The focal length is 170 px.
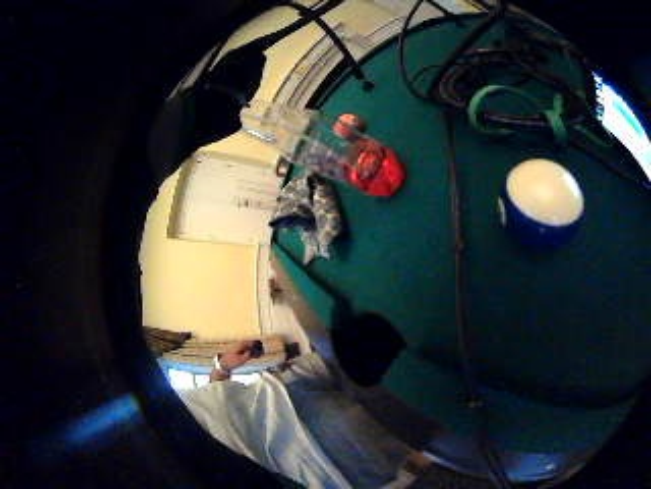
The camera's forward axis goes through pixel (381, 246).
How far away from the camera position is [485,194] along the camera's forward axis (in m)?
0.127

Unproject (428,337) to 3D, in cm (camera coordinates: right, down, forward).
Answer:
(4.8, 9.3, 15.1)

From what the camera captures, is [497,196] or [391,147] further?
[391,147]

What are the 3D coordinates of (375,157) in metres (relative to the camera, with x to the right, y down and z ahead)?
(-0.007, -0.095, 0.162)

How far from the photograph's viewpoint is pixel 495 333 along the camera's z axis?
109 mm

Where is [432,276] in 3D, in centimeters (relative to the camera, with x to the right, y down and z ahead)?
(5.1, 3.0, 16.1)

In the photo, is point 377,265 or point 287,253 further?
point 287,253

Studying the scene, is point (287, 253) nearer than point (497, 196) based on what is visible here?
No

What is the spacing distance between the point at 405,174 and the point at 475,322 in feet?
0.608

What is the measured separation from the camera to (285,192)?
316 mm

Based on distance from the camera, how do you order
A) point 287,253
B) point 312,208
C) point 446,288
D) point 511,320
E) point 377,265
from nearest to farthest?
point 511,320, point 446,288, point 377,265, point 312,208, point 287,253

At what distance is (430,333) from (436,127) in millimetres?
237

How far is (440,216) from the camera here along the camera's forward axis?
0.530 feet

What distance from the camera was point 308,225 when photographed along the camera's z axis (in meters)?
0.318

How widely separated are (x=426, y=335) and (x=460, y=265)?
0.263 ft

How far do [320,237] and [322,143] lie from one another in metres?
0.157

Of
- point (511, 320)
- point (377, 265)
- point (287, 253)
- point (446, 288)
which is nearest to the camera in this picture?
point (511, 320)

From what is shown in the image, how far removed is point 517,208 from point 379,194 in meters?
0.156

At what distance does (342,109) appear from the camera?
17.96 inches

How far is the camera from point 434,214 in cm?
16.7

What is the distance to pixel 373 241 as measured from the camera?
233 mm

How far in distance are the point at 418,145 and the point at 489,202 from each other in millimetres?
120

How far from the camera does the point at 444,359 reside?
5.23 inches
